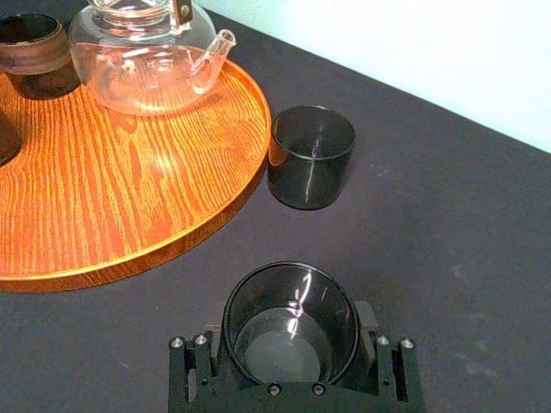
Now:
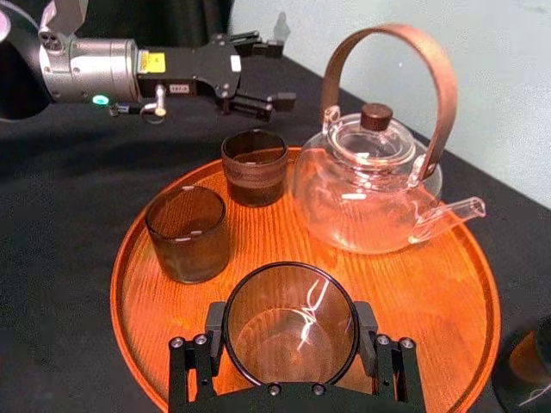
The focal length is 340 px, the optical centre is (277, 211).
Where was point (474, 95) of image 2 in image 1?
out of view
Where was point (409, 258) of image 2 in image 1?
[204, 112]
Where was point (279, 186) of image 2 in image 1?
[68, 72]
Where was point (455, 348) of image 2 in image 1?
[239, 165]
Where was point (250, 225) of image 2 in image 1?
[44, 115]
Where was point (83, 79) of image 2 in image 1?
out of view
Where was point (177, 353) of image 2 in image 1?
on the gripper
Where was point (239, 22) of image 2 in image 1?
out of view
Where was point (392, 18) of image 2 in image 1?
out of view
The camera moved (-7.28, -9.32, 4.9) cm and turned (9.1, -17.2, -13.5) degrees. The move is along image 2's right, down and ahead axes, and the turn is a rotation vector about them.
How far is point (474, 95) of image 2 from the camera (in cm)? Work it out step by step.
Same point in image 1: out of view, so can't triangulate
Depth ≈ 42.0 cm
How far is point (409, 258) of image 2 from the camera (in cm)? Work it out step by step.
Same point in image 1: (204, 112)
Lens distortion: small
With the camera's turn undone = (204, 112) rotated by (-9.1, 17.2, 13.5) degrees = (325, 167)
Disparity in y = 167 − 258 = -91 px
Pixels from centre = 167 − 211 = -44 px
Depth = (focal length × move down − pixels from centre × move ahead) ÷ disparity = (340 × (-9.32) − (-44) × 4.9) ÷ (-91) = (-3168.8 − (-215.6)) ÷ (-91) = -2953.2 ÷ (-91) = 32.5 cm
